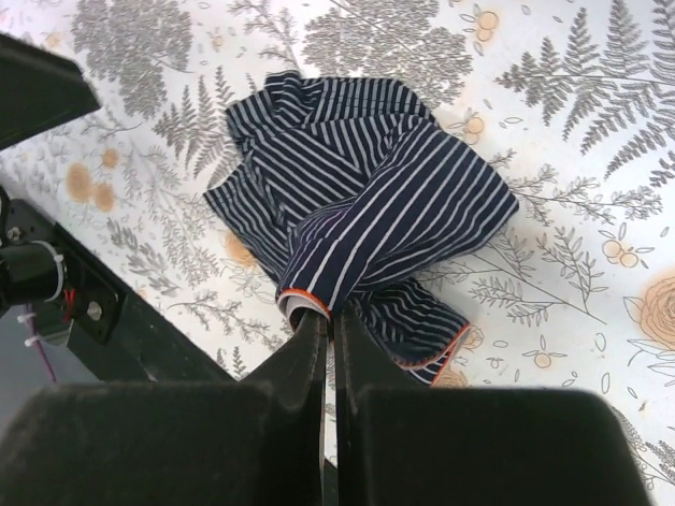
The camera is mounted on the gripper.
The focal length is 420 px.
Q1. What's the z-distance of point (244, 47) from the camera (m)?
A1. 0.322

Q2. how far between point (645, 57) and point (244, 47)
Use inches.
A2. 10.2

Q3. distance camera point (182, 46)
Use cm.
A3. 34.8

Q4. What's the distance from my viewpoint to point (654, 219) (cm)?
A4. 22.4

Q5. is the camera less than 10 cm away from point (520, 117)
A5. no

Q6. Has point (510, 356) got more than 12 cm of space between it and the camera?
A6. yes

